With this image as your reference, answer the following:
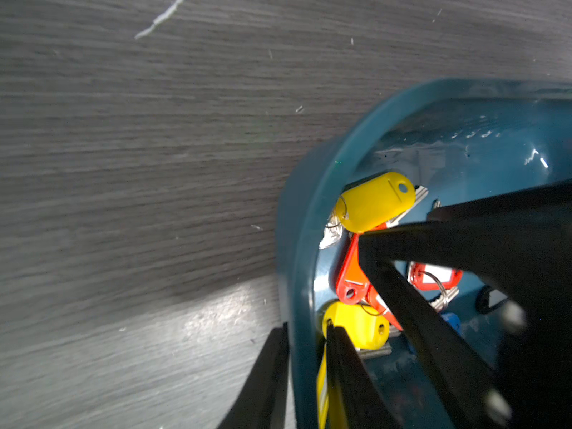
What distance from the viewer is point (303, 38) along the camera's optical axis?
10.6 centimetres

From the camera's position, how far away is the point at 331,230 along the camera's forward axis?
0.116 m

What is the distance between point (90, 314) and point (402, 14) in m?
0.194

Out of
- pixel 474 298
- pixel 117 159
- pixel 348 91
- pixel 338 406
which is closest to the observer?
pixel 338 406

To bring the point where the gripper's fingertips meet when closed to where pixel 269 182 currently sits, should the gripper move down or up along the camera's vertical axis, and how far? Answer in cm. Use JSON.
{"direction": "up", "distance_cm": 6.3}

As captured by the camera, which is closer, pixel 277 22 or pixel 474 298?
pixel 277 22

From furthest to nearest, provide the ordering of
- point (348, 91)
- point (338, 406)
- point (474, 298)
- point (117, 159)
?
point (474, 298)
point (348, 91)
point (117, 159)
point (338, 406)

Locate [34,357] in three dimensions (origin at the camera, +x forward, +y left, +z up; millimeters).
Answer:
(98, 95, -50)

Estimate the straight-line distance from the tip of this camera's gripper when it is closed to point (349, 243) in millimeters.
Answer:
50

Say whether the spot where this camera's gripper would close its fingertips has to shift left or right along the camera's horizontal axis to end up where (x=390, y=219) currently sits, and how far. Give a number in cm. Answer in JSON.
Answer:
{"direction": "right", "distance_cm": 5.0}

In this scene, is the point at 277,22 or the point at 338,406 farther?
the point at 277,22

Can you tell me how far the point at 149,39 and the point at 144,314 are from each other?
10.2 cm

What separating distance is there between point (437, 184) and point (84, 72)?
0.171 meters

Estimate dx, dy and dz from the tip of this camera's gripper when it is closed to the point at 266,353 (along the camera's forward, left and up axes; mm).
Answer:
(-18, 12, 7)

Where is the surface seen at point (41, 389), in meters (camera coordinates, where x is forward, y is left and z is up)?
(0.101, 0.094, -0.063)

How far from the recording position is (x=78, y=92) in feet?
0.285

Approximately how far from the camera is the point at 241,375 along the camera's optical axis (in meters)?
0.128

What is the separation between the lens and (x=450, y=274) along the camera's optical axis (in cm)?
14.1

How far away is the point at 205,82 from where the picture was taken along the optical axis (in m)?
0.098

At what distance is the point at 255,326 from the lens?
0.412 feet

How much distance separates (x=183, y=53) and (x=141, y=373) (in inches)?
5.02

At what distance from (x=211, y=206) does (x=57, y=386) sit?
0.291 feet

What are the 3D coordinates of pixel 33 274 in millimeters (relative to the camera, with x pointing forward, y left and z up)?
(93, 91, -20)

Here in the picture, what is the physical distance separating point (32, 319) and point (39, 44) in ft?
0.295

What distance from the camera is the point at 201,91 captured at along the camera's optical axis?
0.322 feet

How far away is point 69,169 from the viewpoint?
0.295ft

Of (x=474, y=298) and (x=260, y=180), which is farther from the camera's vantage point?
(x=474, y=298)
